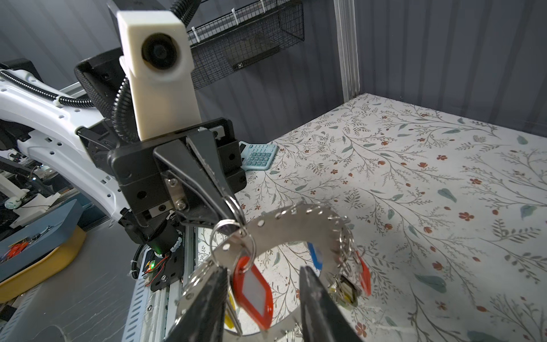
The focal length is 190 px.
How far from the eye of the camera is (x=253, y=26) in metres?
0.59

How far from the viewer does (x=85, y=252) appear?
59.2 cm

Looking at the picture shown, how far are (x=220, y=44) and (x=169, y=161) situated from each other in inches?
22.44

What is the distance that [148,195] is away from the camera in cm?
15.1

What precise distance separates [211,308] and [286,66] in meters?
0.74

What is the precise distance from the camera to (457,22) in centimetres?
41.9

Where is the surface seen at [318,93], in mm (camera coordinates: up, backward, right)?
(278, -774, 223)

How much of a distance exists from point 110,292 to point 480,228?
0.71m

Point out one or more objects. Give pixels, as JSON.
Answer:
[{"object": "keyring", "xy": [295, 219]}]

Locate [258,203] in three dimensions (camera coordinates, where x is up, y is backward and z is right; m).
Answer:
(-0.089, -0.490, -0.013)

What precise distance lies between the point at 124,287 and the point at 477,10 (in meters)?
0.93

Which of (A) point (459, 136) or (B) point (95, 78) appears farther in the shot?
(A) point (459, 136)

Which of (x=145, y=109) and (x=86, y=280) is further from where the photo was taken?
(x=86, y=280)

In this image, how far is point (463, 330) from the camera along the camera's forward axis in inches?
8.59

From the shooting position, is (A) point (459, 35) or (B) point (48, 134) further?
(A) point (459, 35)

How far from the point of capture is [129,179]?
5.38 inches

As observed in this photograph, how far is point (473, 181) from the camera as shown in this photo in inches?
13.33

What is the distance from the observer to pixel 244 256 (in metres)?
0.10
